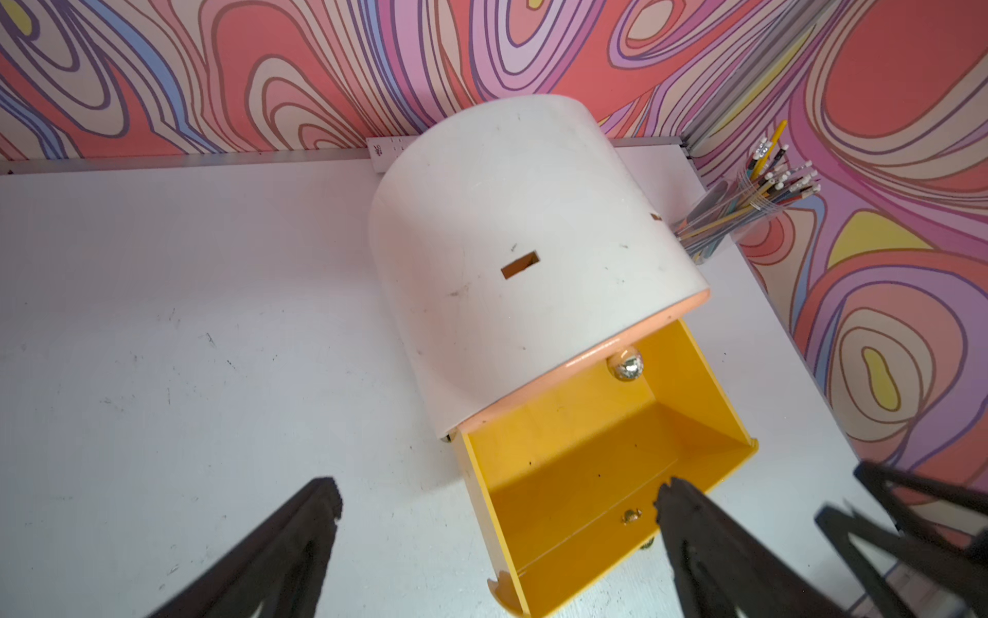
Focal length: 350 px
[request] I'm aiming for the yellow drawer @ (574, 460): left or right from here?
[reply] Right
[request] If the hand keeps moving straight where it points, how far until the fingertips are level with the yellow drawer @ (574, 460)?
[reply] About 0.158 m
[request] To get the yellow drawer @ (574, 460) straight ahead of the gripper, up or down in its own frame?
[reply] Down
